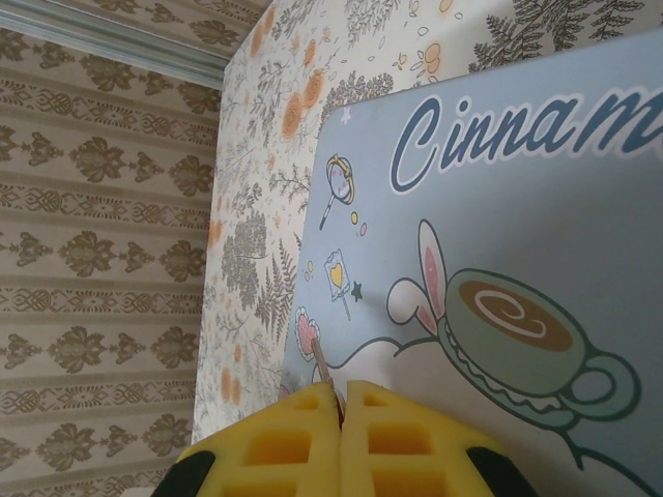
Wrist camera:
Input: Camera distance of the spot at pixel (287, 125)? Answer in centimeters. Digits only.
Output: 37.3
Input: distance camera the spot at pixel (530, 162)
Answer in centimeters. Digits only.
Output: 7.7
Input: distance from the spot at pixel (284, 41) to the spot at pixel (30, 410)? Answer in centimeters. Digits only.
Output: 59.9
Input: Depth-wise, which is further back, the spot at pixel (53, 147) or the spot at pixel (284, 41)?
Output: spot at pixel (53, 147)
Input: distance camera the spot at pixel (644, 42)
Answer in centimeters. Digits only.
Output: 6.4
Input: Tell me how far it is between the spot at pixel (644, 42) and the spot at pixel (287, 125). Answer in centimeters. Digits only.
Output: 33.3
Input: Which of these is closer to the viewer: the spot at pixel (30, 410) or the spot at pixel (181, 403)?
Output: spot at pixel (30, 410)
